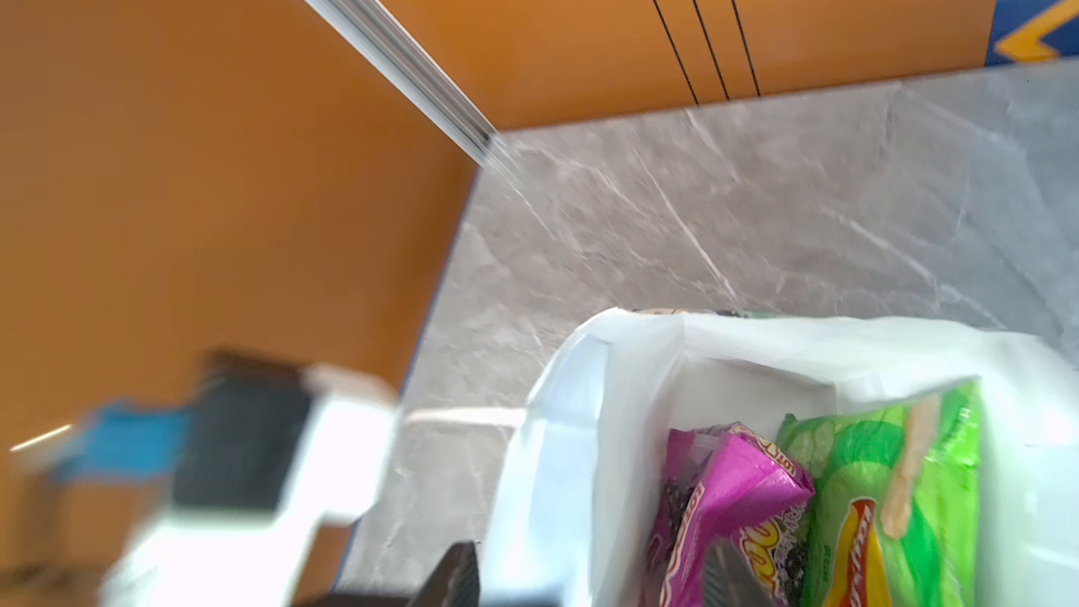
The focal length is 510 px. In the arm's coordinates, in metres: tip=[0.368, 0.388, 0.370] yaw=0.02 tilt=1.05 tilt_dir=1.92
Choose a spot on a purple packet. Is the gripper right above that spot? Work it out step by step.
Purple packet: pixel (735, 491)
Where the gripper would land: (804, 569)
Gap right in the picture ≈ -0.021 m
Gap up in the picture ≈ 0.035 m
Picture right, in the arm's axes = (cos(yaw), sin(yaw)) = (cos(0.02), sin(0.02)) = (1.000, 0.020)
Picture up, in the arm's axes = (-sin(yaw), cos(yaw)) = (-0.020, 1.000)
Move = gap right · picture right + gap up · picture up = -0.021 · (1.000, 0.020) + 0.035 · (-0.020, 1.000) = (-0.022, 0.035) m
Target = tip + move = (0.368, 0.388) + (-0.022, 0.035) = (0.346, 0.423) m
Length of the move = √((-0.022)² + 0.035²) = 0.041 m
Lined up (within 0.02 m)? 0.041 ≥ 0.02, so no
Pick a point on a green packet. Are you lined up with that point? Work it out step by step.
Green packet: pixel (886, 599)
Where the gripper would land: (804, 569)
Gap right in the picture ≈ 0.042 m
Gap up in the picture ≈ -0.011 m
Picture right, in the arm's axes = (cos(yaw), sin(yaw)) = (cos(0.02), sin(0.02)) = (1.000, 0.020)
Picture up, in the arm's axes = (-sin(yaw), cos(yaw)) = (-0.020, 1.000)
Move = gap right · picture right + gap up · picture up = 0.042 · (1.000, 0.020) + (-0.011) · (-0.020, 1.000) = (0.042, -0.010) m
Target = tip + move = (0.368, 0.388) + (0.042, -0.010) = (0.410, 0.378) m
Length of the move = √(0.042² + (-0.010)²) = 0.043 m
Lined up (within 0.02 m)? 0.043 ≥ 0.02, so no
